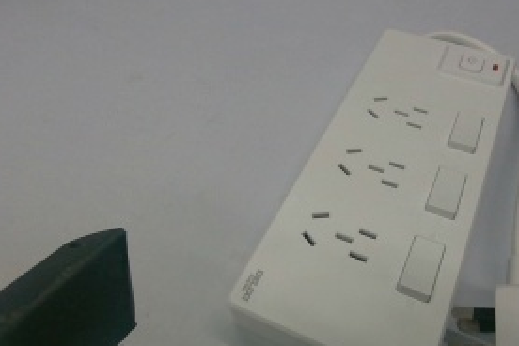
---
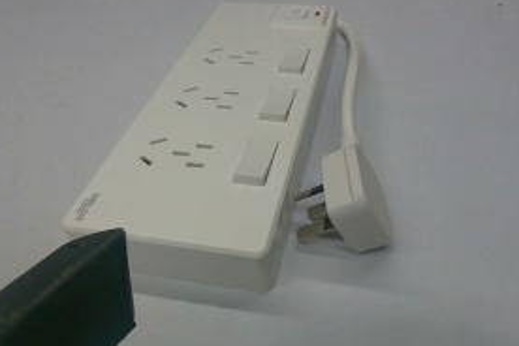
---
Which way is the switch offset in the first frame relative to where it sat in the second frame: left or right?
Right
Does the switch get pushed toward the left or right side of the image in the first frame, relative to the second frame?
Right
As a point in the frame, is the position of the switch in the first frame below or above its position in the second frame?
Below
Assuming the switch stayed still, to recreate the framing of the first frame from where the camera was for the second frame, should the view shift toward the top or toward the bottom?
Toward the top
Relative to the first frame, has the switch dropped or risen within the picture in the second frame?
Risen
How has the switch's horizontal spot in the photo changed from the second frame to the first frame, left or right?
Right
